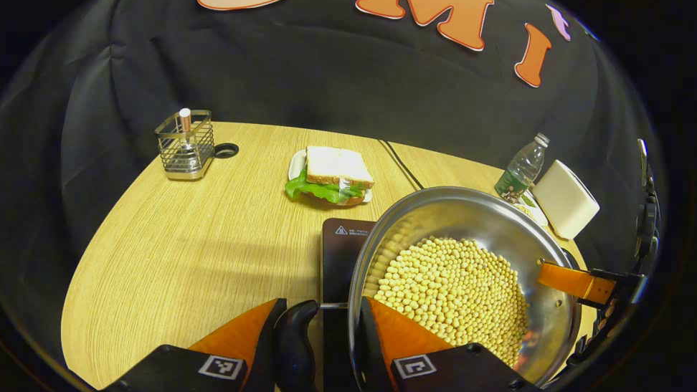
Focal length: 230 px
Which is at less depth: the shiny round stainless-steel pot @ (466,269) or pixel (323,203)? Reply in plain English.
Of the shiny round stainless-steel pot @ (466,269) and pixel (323,203), nearest the camera position is the shiny round stainless-steel pot @ (466,269).
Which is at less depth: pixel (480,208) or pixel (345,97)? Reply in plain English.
Of pixel (480,208) and pixel (345,97), nearest the camera position is pixel (480,208).
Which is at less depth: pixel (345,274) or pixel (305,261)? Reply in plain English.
Of pixel (345,274) and pixel (305,261), nearest the camera position is pixel (345,274).
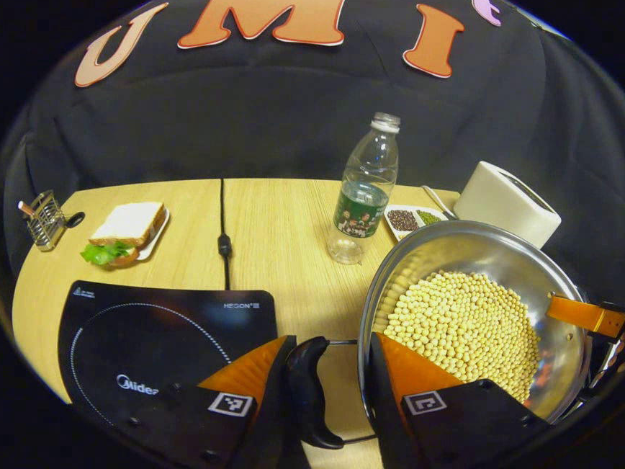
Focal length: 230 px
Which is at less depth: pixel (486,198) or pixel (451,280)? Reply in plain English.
Of pixel (486,198) and pixel (451,280), nearest the camera position is pixel (451,280).
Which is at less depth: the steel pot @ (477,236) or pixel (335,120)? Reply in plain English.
Of the steel pot @ (477,236) and pixel (335,120), nearest the camera position is the steel pot @ (477,236).
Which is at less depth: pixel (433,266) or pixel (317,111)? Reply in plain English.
Of pixel (433,266) and pixel (317,111), nearest the camera position is pixel (433,266).
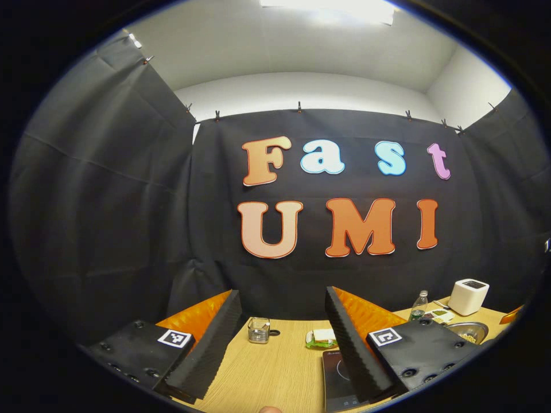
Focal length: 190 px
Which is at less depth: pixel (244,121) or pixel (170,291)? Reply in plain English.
Of pixel (244,121) and pixel (170,291), nearest the camera position is pixel (170,291).
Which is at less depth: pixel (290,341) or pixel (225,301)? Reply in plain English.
Of pixel (290,341) and pixel (225,301), nearest the camera position is pixel (225,301).
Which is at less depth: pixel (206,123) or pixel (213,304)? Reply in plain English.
Of pixel (206,123) and pixel (213,304), nearest the camera position is pixel (213,304).
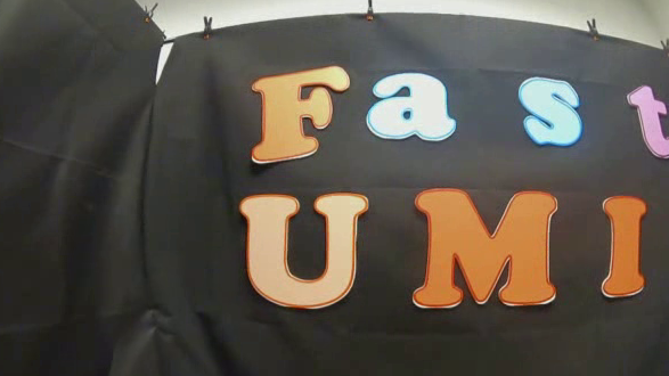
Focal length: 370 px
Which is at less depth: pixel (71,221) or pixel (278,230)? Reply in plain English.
Of pixel (71,221) and pixel (278,230), nearest the camera position is pixel (71,221).
